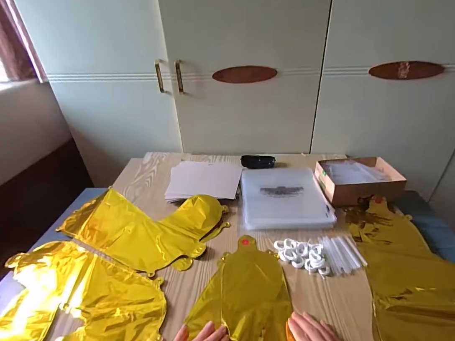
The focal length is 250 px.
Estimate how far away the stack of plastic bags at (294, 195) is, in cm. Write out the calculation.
Edges: (242, 210), (334, 209)
Physical span ≈ 25.1 cm
Apparent span = √((334 - 242)² + (210 - 209)²) = 92 px
Distance = focal length · physical span / apparent span = 250 · 25.1 / 92 = 68.2 cm
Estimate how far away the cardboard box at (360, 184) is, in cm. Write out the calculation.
Edges: (319, 185), (405, 178)
Physical span ≈ 23.3 cm
Apparent span = √((405 - 319)² + (185 - 178)²) = 86 px
Distance = focal length · physical span / apparent span = 250 · 23.3 / 86 = 67.7 cm
